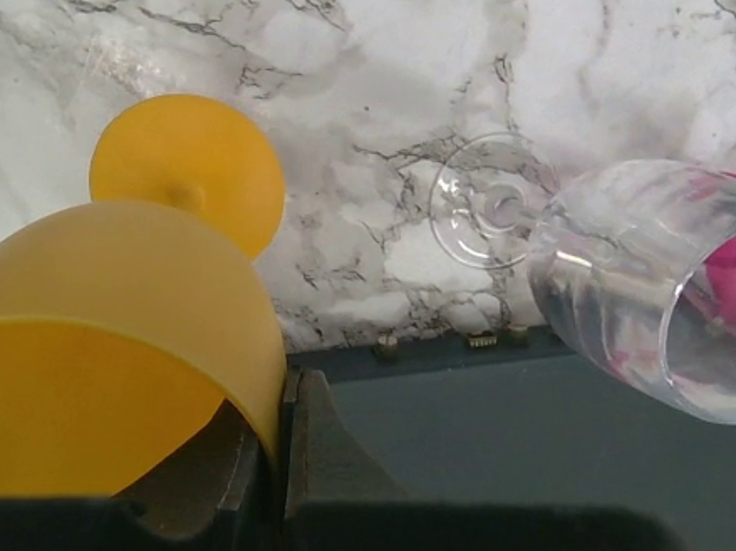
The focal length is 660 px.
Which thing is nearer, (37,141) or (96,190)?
(96,190)

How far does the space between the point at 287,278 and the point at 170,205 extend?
98mm

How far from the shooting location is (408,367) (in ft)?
1.04

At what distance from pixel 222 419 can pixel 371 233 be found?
0.23 m

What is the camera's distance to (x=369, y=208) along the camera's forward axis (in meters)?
0.33

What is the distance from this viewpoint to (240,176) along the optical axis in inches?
9.67

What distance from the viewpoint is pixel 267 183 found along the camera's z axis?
249 mm

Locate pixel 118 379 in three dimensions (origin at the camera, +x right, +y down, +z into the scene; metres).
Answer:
(-0.062, 0.026, 0.157)

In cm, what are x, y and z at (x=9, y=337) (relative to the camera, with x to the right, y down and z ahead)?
(-8.2, 1.4, 14.3)

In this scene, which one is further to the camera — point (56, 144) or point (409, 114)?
point (409, 114)

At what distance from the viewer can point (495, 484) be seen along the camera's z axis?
0.34m

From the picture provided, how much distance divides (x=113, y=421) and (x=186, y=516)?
0.322 ft

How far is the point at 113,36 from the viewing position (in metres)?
0.28

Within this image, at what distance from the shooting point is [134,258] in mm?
116

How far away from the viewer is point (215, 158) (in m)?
0.24

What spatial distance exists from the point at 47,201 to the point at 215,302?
0.714 feet

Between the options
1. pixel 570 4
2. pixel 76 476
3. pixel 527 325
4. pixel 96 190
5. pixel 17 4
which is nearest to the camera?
pixel 76 476

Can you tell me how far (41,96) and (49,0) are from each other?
4.0 cm

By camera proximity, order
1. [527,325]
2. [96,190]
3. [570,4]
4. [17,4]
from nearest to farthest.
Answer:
[96,190], [17,4], [570,4], [527,325]

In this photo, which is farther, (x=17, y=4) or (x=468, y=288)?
(x=468, y=288)

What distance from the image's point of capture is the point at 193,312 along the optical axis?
11.1 centimetres

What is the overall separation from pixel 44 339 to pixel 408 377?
0.19 m

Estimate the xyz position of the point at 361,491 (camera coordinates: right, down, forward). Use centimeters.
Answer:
(-0.1, 2.6, 7.8)
